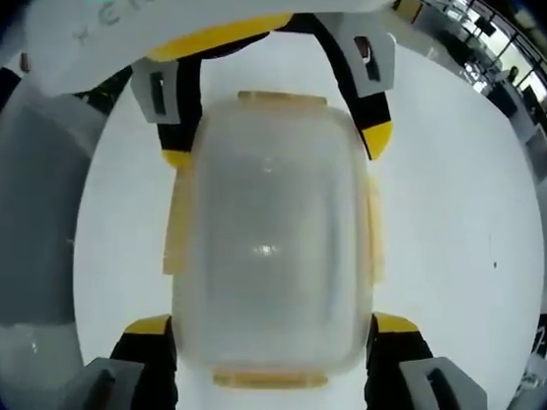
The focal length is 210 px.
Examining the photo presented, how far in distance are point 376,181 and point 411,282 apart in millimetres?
112

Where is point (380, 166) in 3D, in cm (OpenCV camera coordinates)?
(11.7, -4.4, 20.5)

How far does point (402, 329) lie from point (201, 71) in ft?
1.108

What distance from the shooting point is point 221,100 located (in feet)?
0.719

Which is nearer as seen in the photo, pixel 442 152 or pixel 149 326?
pixel 149 326

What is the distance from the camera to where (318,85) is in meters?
0.236

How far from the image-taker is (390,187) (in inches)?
7.80

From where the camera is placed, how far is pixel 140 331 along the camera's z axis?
69 mm

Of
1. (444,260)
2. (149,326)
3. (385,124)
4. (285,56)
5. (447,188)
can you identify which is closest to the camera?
(149,326)

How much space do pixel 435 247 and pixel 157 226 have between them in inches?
11.58

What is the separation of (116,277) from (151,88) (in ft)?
0.579

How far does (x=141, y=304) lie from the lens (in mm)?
150

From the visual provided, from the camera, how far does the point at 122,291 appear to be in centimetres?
15.2

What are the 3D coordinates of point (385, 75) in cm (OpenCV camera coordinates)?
(5.6, -6.6, 7.8)

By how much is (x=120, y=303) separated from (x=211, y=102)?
9.42 inches

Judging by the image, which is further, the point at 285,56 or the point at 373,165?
the point at 285,56

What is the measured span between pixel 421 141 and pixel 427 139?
1.8 centimetres

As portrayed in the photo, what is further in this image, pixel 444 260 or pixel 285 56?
pixel 285 56

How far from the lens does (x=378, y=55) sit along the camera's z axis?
6.9 cm

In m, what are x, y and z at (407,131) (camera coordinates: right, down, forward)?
(0.179, -0.101, 0.226)

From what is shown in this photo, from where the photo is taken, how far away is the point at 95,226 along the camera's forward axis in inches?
6.59

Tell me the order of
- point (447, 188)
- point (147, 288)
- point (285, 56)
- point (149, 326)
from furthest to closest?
point (285, 56) → point (447, 188) → point (147, 288) → point (149, 326)

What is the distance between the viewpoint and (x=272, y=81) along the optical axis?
23.2 cm
